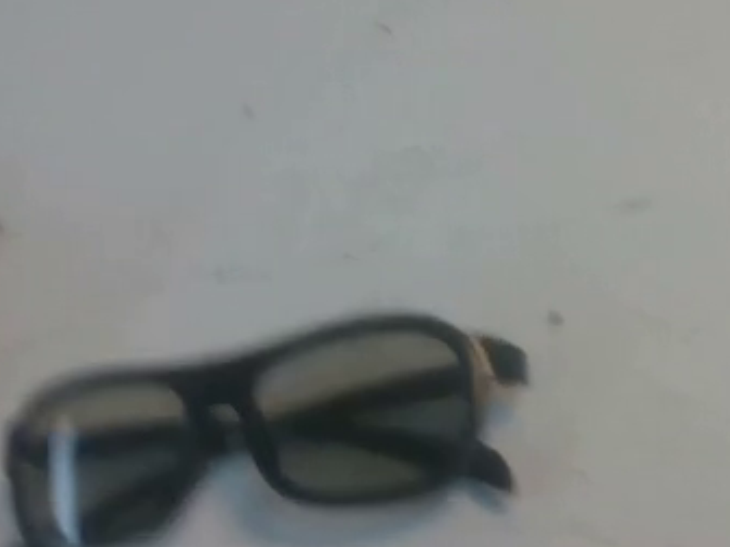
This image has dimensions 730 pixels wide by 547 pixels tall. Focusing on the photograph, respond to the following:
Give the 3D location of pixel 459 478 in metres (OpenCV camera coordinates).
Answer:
(0.022, 0.048, 0.309)

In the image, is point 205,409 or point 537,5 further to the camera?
point 537,5

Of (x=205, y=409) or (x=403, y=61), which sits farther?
(x=403, y=61)

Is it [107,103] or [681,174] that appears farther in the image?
[107,103]

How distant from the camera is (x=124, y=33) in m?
0.545

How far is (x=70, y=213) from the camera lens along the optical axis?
45.6 cm

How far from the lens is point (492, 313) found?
35.5cm

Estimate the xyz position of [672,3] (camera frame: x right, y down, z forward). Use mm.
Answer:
(104, -92, 438)

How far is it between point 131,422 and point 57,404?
0.085 ft

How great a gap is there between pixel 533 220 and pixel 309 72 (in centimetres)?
13.3

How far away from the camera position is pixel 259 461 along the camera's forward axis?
324mm

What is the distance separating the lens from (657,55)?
41.9cm

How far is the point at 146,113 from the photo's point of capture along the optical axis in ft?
1.613

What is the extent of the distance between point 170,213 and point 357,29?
0.357ft

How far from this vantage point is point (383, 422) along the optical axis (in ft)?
1.042

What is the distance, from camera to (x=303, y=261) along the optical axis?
1.304 ft

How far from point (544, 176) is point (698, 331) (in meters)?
0.082
